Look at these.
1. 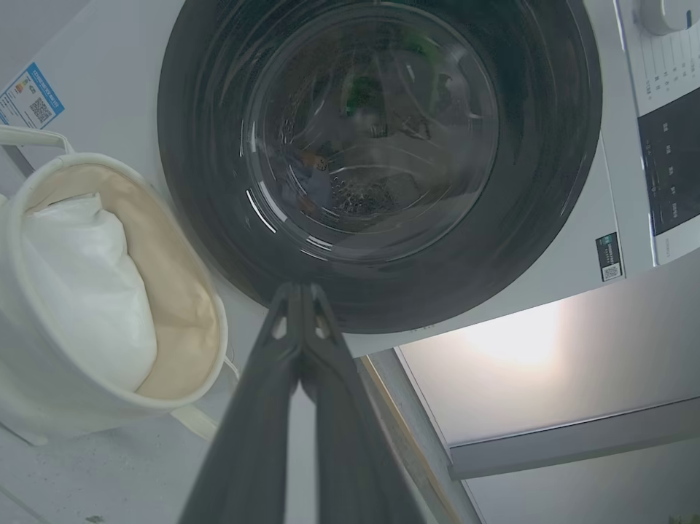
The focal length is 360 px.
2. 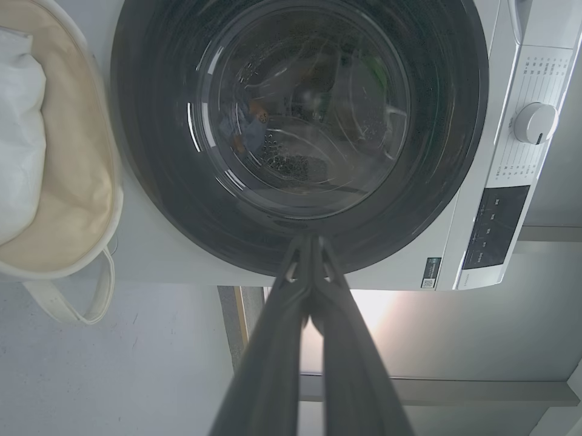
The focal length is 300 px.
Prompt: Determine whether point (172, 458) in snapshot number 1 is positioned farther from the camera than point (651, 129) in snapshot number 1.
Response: Yep

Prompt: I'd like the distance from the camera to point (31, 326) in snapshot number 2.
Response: Its depth is about 50.8 cm.

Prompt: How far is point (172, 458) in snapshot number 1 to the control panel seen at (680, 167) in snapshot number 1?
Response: They're about 78.9 cm apart.

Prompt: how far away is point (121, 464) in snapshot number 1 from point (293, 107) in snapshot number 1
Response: Estimated: 53.6 cm.

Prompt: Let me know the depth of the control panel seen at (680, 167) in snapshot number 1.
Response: Looks like 42.1 cm.

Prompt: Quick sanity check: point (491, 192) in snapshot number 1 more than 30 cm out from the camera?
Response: Yep

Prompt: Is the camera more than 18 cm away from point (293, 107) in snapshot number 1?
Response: Yep

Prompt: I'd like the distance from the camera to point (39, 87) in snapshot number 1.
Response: About 38.2 cm from the camera.

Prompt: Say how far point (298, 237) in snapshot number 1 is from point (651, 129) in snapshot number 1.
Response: ~41.2 cm

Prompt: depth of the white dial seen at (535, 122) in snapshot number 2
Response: That's 32.0 cm.

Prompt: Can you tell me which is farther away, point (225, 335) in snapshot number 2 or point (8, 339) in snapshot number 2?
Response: Point (225, 335) in snapshot number 2, I'd say.

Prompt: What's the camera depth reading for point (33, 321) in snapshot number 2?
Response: That's 51.1 cm.

